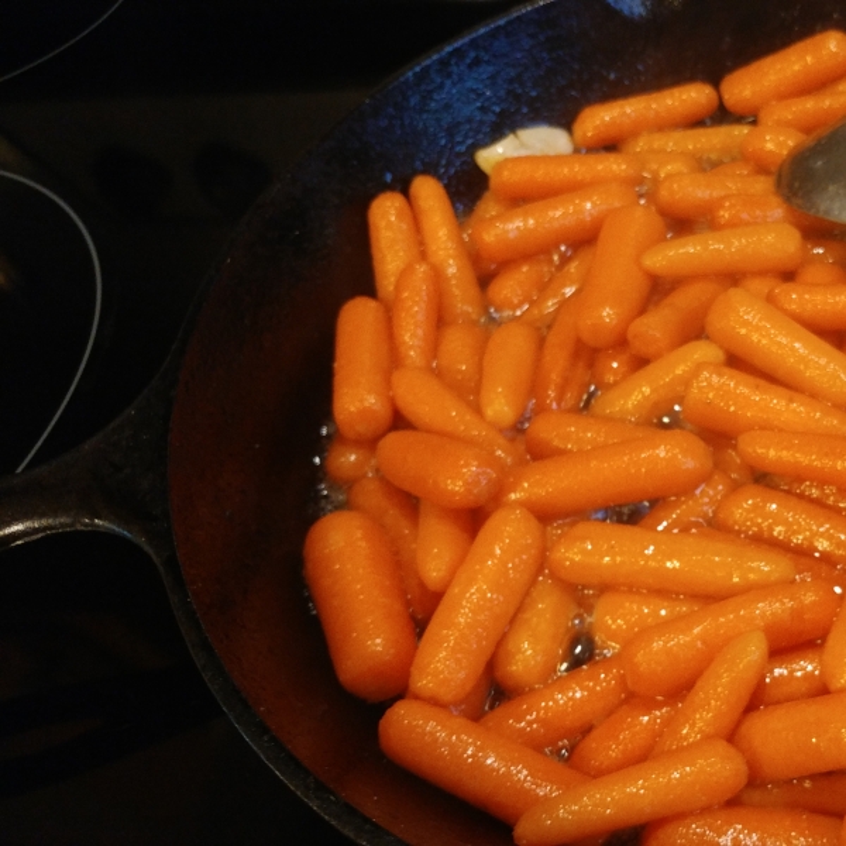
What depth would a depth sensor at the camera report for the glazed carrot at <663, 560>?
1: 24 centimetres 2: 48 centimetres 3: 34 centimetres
3

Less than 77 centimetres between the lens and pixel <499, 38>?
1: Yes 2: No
1

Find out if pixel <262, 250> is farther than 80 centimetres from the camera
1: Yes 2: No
2

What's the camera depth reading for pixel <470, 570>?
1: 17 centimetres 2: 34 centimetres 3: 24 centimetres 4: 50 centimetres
2

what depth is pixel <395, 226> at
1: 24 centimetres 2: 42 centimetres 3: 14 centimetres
2

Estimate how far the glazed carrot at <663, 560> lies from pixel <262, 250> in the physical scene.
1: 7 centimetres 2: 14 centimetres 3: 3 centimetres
2

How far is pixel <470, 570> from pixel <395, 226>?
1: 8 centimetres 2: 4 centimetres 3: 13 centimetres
3

